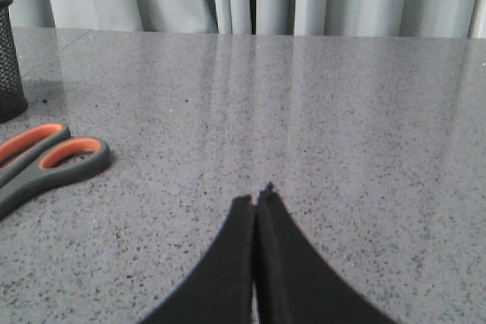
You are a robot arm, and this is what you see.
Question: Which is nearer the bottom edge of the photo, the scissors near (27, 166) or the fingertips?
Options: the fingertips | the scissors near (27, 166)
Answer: the fingertips

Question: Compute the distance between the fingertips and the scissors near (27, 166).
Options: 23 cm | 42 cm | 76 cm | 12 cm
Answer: 23 cm

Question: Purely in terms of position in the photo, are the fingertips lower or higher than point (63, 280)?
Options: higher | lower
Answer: higher

